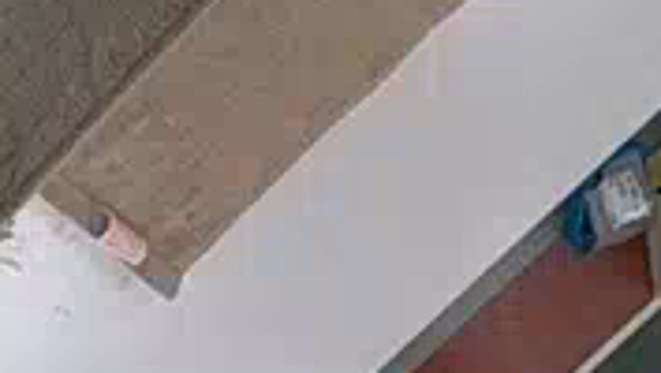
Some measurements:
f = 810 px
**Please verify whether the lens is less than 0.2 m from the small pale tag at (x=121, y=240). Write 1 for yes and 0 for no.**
0

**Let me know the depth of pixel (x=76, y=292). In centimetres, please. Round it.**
Roughly 42 cm from the viewpoint.

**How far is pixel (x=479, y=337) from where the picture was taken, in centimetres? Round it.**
250 cm.

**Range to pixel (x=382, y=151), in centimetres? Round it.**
About 50 cm from the camera.

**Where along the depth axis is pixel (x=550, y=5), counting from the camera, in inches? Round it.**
Depth: 21 in.

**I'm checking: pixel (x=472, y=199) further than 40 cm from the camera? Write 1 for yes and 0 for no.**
1

